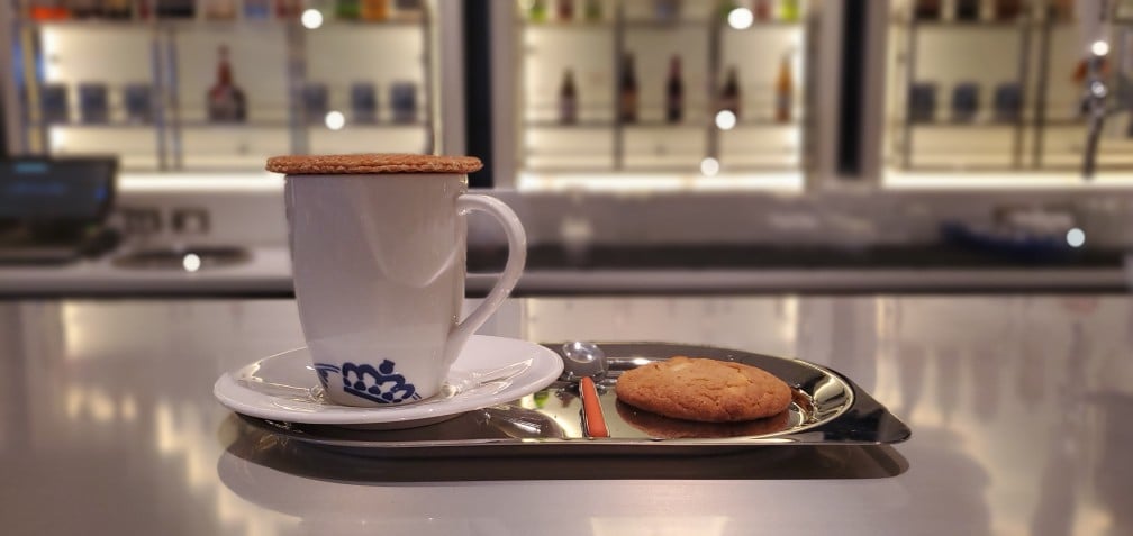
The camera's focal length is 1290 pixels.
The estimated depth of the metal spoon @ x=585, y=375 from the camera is 25.2 inches.
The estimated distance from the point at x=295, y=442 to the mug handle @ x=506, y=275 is 4.6 inches.
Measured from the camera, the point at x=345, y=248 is 21.4 inches away.
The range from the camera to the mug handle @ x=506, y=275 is 22.8 inches.
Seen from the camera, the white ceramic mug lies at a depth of 21.6 inches.
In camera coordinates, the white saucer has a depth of 23.2 inches.
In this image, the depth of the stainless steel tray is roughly 22.2 inches.
